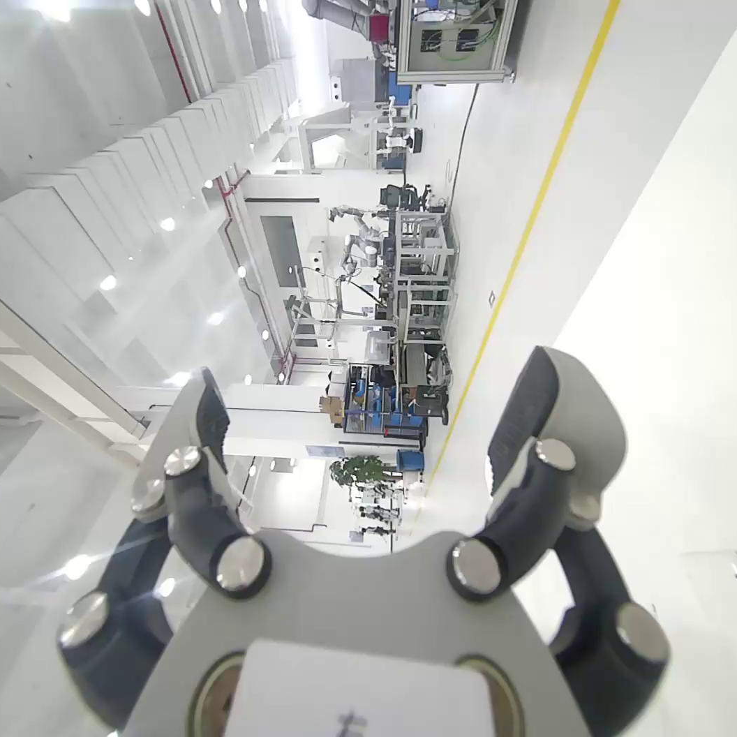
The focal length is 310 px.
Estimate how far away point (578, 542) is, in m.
0.074
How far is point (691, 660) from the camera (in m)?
0.311
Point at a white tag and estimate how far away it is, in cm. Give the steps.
Position in the image: (363, 692)
Opposite edges: (236, 688), (489, 688)
Apparent size = 489 - 236 = 253 px
Actual size ≈ 3.6 cm
Distance = focal length × actual size / apparent size = 310 × 3.6 / 253 = 4.4 cm
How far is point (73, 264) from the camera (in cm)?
304.6
